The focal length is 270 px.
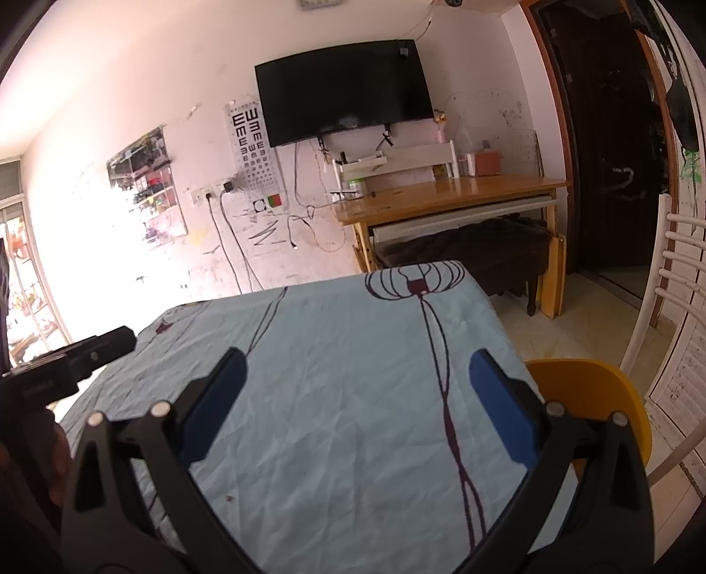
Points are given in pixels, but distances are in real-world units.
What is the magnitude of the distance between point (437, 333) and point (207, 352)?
0.908ft

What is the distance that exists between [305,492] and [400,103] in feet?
5.426

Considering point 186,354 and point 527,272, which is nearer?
point 186,354

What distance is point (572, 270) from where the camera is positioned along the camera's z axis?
1532 millimetres

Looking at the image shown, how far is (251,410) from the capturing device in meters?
0.202

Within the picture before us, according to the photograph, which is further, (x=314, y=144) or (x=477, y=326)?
(x=314, y=144)

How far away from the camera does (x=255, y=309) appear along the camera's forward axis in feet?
1.251

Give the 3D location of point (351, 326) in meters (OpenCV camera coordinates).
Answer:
(-0.008, 0.053, 0.297)

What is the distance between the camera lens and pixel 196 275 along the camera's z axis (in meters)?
1.594

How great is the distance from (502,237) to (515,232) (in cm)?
11.2

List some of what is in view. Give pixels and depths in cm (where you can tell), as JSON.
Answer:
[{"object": "black wall-mounted television", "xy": [344, 93], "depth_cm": 125.3}, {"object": "yellow plastic chair", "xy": [591, 398]}]

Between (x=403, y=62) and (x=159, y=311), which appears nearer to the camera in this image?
(x=403, y=62)

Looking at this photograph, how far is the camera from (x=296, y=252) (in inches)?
63.33

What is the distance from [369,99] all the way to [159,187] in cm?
142.8

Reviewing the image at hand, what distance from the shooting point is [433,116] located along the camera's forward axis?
1.347 metres

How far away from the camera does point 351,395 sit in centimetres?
20.2

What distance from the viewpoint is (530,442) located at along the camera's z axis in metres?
0.056

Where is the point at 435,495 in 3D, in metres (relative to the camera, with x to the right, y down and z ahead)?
(0.043, 0.121, 0.111)
